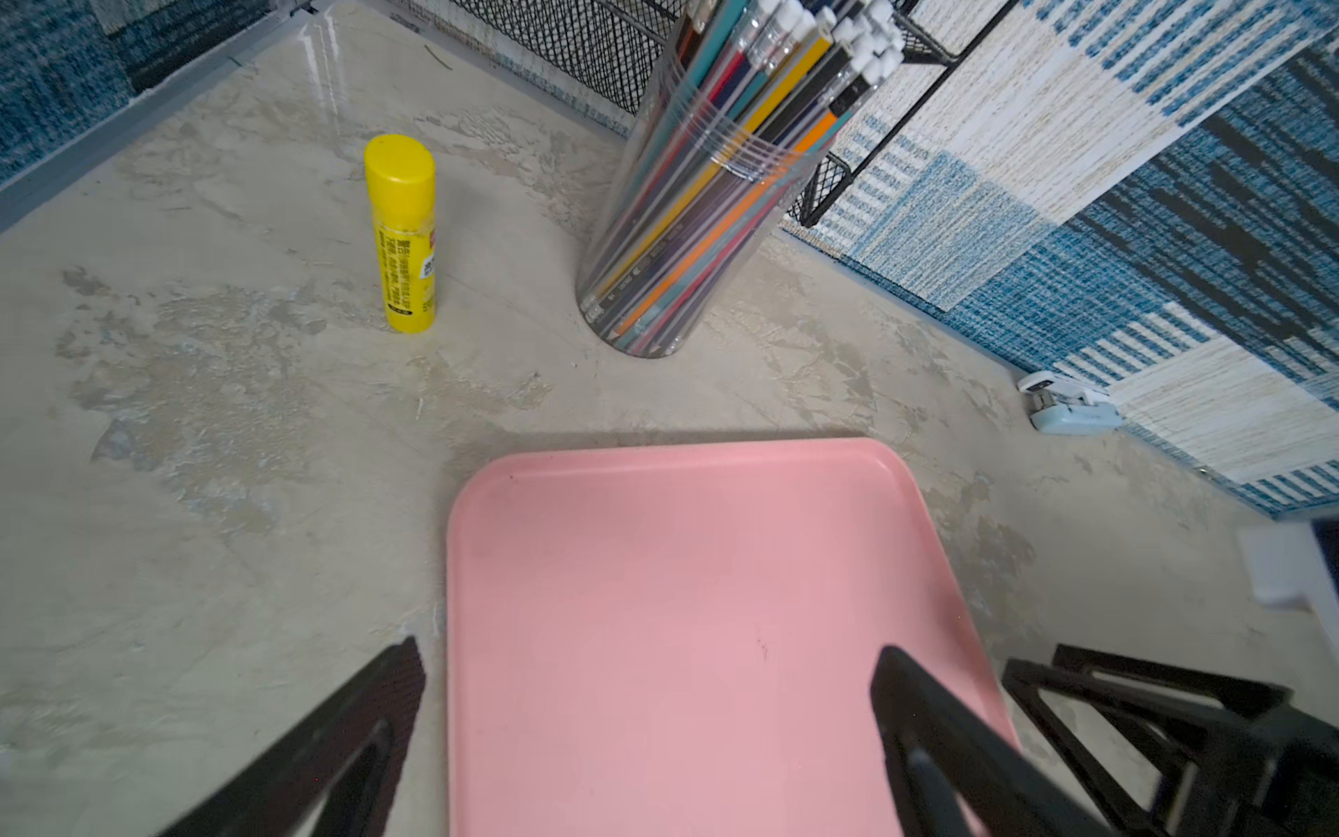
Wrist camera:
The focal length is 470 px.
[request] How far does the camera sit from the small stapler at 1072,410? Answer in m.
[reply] Somewhere near 0.427 metres.
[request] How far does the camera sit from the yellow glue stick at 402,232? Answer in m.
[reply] Somewhere near 0.193 metres.
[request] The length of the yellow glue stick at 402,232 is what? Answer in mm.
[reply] It comes to about 93 millimetres.
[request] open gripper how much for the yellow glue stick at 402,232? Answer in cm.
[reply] Around 2.4 centimetres across.
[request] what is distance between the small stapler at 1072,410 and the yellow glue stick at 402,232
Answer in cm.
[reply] About 54.8 centimetres.
